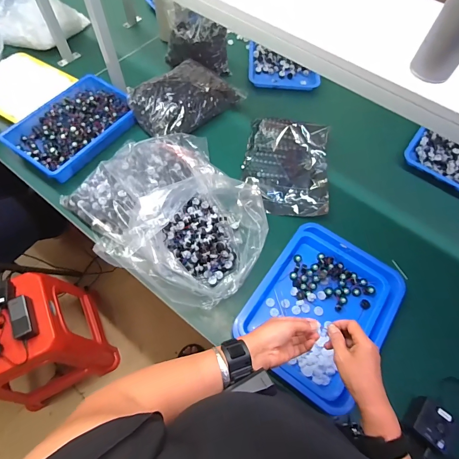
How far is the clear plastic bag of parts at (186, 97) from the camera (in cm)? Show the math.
Opposite edges: (137, 123), (222, 78)
Real size ≈ 30.9 cm
Size in the image = √((222 − 137)² + (123 − 78)²) = 96 px
Focal length ≈ 300 px
Depth = focal length × real size ÷ size in the image = 300 × 30.9 ÷ 96 = 96.6 cm
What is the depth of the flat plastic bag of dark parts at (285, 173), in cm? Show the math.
Opposite edges: (284, 119), (284, 215)
Real size ≈ 29.1 cm
Size in the image = 215 − 119 = 96 px
Depth = focal length × real size ÷ size in the image = 300 × 29.1 ÷ 96 = 90.9 cm
